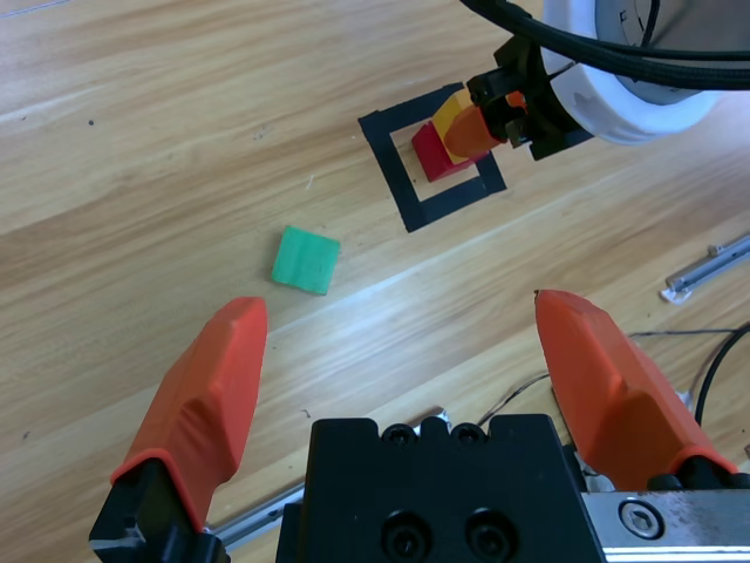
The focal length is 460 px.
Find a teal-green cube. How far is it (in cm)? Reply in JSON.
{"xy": [308, 255], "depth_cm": 32.5}
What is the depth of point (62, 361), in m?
0.321
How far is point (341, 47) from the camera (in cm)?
38.0
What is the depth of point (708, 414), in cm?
44.5
